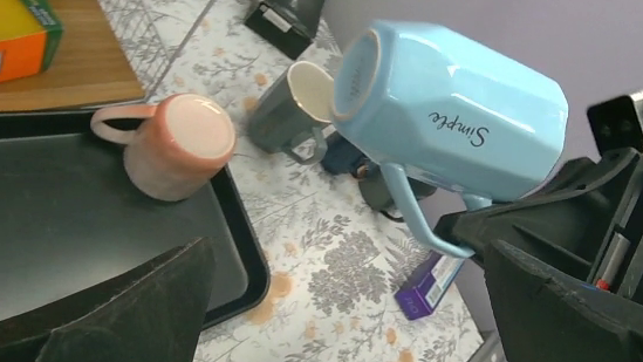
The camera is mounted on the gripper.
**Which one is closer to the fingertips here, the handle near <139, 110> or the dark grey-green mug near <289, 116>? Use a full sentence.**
Relative to the fingertips, the closer of the handle near <139, 110> and the dark grey-green mug near <289, 116> is the handle.

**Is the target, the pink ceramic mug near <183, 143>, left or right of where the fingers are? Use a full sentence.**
Aligning the TCP with the pink ceramic mug near <183, 143> requires a shift to the left.

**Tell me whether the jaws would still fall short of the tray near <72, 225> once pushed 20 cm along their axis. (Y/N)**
N

